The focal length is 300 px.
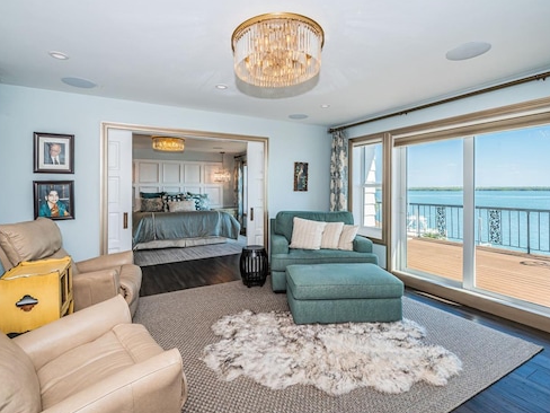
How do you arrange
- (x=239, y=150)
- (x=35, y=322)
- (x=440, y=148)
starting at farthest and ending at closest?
(x=239, y=150) → (x=440, y=148) → (x=35, y=322)

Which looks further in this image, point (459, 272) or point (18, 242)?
point (459, 272)

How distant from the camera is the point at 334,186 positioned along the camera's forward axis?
5241mm

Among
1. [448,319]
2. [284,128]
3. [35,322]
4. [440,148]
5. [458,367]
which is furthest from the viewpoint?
[284,128]

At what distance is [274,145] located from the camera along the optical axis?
5015 millimetres

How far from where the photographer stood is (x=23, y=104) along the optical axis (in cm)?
334

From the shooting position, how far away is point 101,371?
1.33 metres

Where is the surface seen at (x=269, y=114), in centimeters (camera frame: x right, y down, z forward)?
(-8, -141, 459)

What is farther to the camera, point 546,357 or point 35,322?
point 546,357

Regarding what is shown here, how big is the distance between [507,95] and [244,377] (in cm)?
365

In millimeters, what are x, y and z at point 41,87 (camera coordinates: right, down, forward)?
(-2690, -1365, 3368)

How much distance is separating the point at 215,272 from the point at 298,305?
2240 mm

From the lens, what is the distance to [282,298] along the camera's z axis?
357cm

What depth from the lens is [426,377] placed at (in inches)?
82.0

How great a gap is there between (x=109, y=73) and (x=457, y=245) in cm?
523

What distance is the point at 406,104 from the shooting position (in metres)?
4.06

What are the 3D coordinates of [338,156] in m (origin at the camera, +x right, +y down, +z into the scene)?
(1.09, -0.86, 5.18)

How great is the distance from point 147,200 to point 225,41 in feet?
20.3

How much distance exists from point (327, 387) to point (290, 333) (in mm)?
728

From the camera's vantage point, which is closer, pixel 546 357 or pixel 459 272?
pixel 546 357

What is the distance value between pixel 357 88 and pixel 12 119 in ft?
12.8

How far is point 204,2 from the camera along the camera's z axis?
185 centimetres

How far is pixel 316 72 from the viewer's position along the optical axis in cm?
217
